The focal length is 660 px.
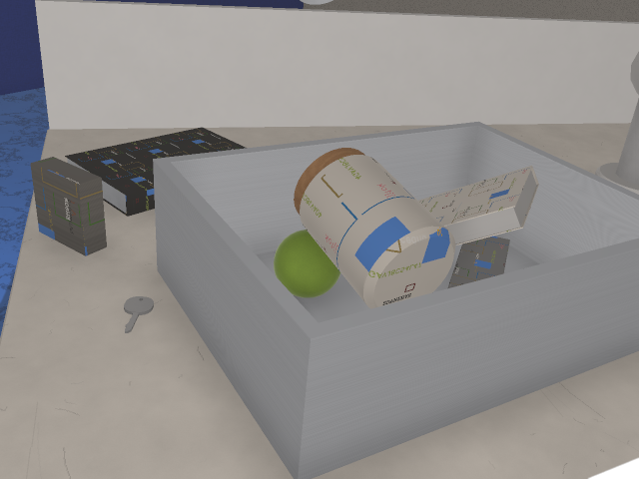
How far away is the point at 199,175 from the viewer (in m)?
0.631

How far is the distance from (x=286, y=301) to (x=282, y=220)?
29.0cm

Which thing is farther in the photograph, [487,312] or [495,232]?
[495,232]

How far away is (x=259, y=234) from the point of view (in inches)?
27.44

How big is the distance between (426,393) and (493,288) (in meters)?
0.089

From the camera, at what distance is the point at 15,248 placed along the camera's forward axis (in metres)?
1.857

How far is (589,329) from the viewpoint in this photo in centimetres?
54.9

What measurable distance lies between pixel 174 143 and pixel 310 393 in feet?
1.919

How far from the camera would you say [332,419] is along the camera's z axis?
0.433 meters

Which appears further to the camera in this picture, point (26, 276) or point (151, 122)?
point (151, 122)

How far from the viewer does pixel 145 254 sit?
694 mm

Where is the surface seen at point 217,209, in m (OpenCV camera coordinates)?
(-0.101, -0.030, 0.657)

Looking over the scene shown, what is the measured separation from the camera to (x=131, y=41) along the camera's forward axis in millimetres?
1097

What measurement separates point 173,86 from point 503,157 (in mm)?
630

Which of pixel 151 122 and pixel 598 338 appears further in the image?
pixel 151 122

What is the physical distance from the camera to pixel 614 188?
643 millimetres

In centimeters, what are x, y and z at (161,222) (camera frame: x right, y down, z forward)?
(-14.9, -1.6, 62.5)

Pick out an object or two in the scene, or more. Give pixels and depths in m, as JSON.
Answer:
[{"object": "key", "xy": [137, 309], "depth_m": 0.601}, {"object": "box", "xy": [69, 205], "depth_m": 0.665}, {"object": "jar", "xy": [372, 228], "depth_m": 0.514}]
